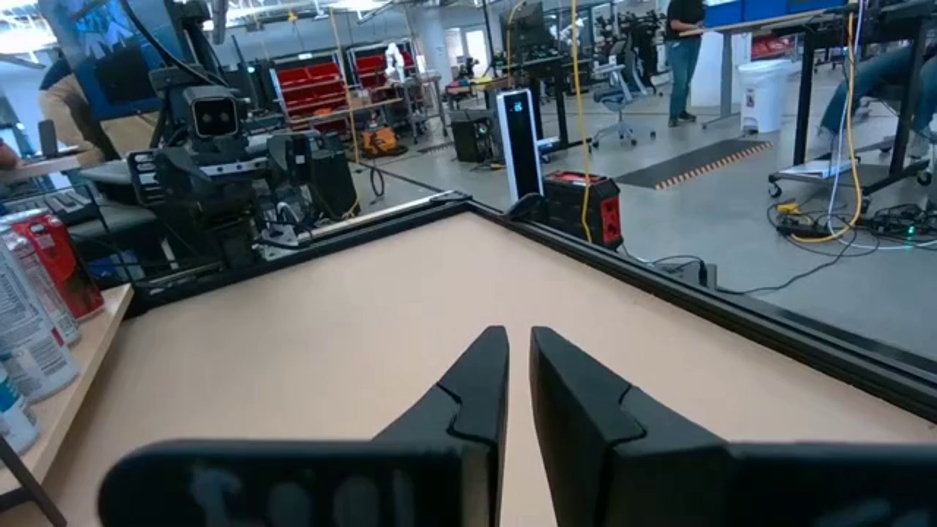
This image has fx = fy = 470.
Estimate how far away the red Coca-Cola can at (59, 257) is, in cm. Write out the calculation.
Actual size ~ 12.2 cm
Endpoints: (26, 213), (98, 308)
Apparent size = sqrt((98 - 26)**2 + (308 - 213)**2) = 119 px
Depth = focal length * actual size / apparent size = 470 * 12.2 / 119 = 48.2 cm
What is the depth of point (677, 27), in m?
4.241
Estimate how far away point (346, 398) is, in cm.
37.9
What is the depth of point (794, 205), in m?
2.741
